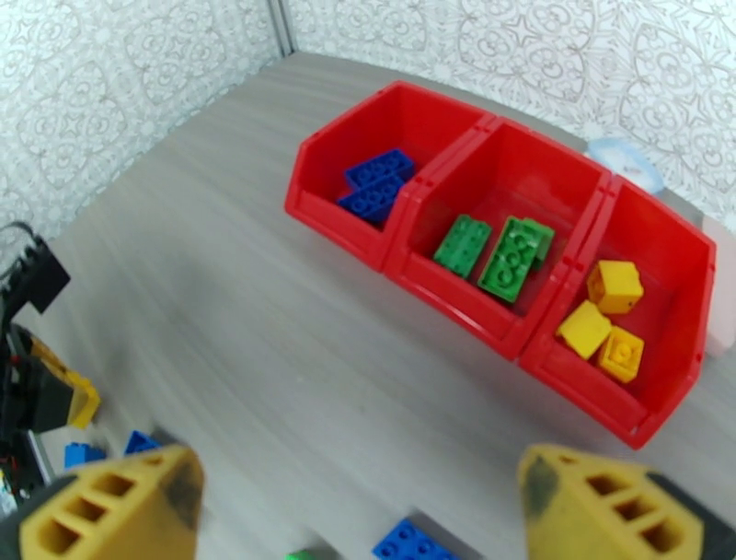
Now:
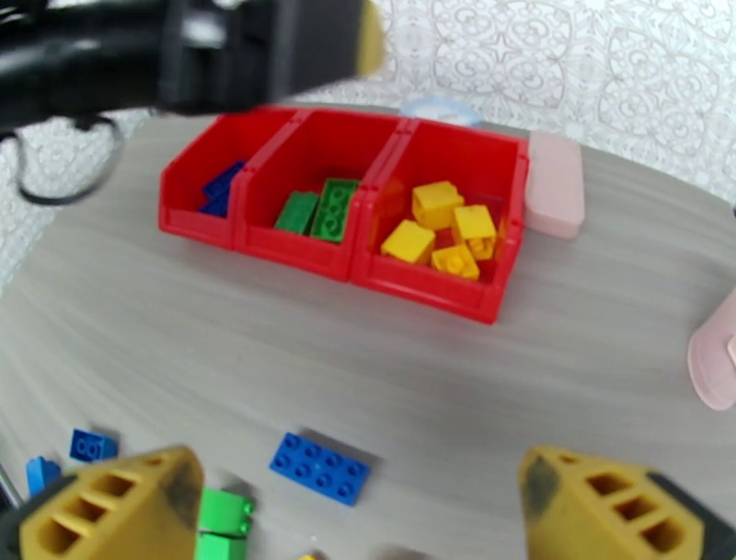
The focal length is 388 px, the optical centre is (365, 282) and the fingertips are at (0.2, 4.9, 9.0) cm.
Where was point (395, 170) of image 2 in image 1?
[598, 245]
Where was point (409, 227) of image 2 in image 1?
[590, 313]
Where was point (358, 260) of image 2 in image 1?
[536, 343]
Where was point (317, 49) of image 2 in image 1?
out of view
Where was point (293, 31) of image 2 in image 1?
out of view
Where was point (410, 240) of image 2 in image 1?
[589, 331]
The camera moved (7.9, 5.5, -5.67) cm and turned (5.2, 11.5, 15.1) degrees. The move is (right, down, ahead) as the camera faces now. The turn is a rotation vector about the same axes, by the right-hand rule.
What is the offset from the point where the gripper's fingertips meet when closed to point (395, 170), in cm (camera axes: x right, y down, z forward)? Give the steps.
Match in image 1: (598, 245)
Lens distortion: too large to triangulate
Depth by eye ≈ 31.6 cm
Right of the camera ≈ 2.5 cm
Down from the camera ≈ -9.4 cm
Offset = (right, down, depth) - fingertips = (2.5, -9.4, 31.6) - (0.2, 4.9, 9.0) = (2.3, -14.3, 22.6) cm
Is that point where the fingertips would close? no
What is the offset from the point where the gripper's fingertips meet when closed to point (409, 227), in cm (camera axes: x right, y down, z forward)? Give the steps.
Match in image 1: (590, 313)
Lens distortion: too large to triangulate
Depth by eye ≈ 33.0 cm
Right of the camera = (x - centre x) · depth / focal length = (409 - 365) · 33.0 / 388 = 3.7 cm
Down from the camera = (y - centre y) · depth / focal length = (227 - 282) · 33.0 / 388 = -4.7 cm
Offset = (right, down, depth) - fingertips = (3.7, -4.7, 33.0) - (0.2, 4.9, 9.0) = (3.5, -9.6, 24.0) cm
Is that point where the fingertips would close? no
